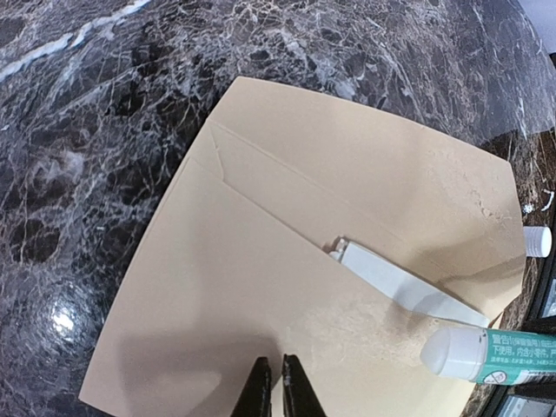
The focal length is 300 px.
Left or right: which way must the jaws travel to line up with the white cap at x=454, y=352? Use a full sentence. The side of the gripper that the white cap at x=454, y=352 is on is the right.
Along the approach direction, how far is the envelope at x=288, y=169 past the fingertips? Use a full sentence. The approach-axis offset between the TCP and the envelope at x=288, y=169 is 1.4 in.
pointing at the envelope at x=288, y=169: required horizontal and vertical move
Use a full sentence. To point right at the envelope at x=288, y=169, I need to shift 0.1 in right and 2.3 in up.
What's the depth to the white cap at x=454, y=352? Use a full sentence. The distance between the lens and the white cap at x=454, y=352 is 3.3 in.
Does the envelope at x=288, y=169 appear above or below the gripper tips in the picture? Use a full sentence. The envelope at x=288, y=169 appears above the gripper tips in the picture.
